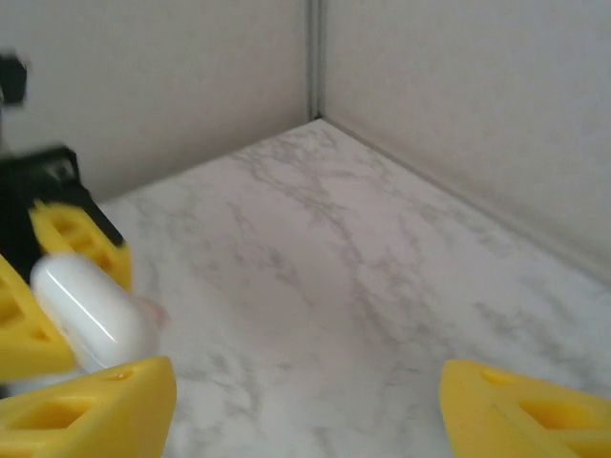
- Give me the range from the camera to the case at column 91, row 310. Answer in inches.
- 5.2 inches.
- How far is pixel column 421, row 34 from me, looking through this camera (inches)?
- 24.9 inches.
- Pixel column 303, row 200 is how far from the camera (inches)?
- 27.0 inches.
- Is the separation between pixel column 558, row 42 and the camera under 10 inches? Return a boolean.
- False
